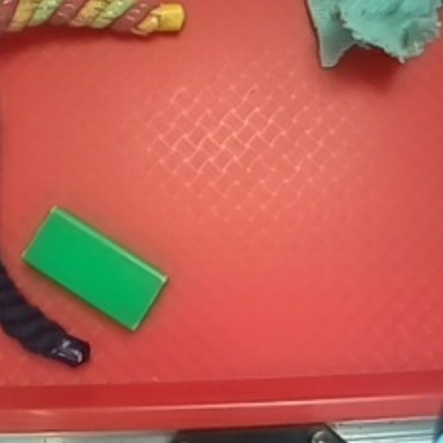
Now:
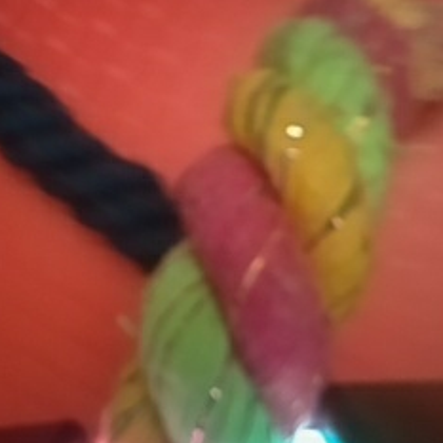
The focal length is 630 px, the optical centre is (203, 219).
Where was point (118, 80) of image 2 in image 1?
out of view
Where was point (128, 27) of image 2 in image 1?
out of view
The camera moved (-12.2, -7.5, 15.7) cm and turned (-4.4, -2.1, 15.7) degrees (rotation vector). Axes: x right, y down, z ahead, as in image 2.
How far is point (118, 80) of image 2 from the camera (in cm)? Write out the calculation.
Match in image 1: out of view, so can't triangulate
Depth by eye ≈ 14.2 cm
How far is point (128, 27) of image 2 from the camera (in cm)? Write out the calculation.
Match in image 1: out of view, so can't triangulate
Depth by eye ≈ 14.2 cm
